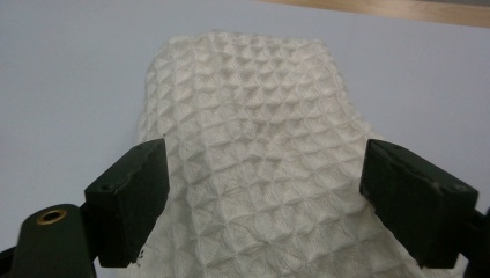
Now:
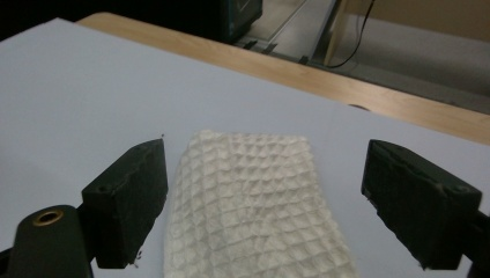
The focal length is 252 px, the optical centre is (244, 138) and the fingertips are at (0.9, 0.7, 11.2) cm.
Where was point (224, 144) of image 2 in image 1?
[204, 45]
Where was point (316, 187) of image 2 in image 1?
[346, 110]
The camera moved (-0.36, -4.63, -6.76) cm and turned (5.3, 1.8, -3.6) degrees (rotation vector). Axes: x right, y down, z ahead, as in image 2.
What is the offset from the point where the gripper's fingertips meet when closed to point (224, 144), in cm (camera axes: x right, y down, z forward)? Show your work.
In image 1: (204, 45)
Lens distortion: small
Without the rotation = (204, 45) rotated by (-5.3, -1.8, 3.6) degrees = (202, 68)
Shift in y = 68 - 144 = -76 px
Pixels from centre = 68 - 138 = -70 px
Depth = (focal length * move down - pixels from centre * move ahead) / shift = (252 * (-4.63) - (-70) * (-6.76)) / (-76) = (-1166.76 - 473.2) / (-76) = -1639.96 / (-76) = 21.6 cm
Right of the camera = (x - centre x) * depth / focal length = (224 - 244) * 21.6 / 252 = -1.7 cm
Down from the camera = (y - centre y) * depth / focal length = (144 - 138) * 21.6 / 252 = 0.5 cm
Offset = (right, down, depth) - fingertips = (-1.7, 0.5, 21.6) - (0.9, 0.7, 11.2) = (-2.6, -0.2, 10.4) cm
Between the fingers? no
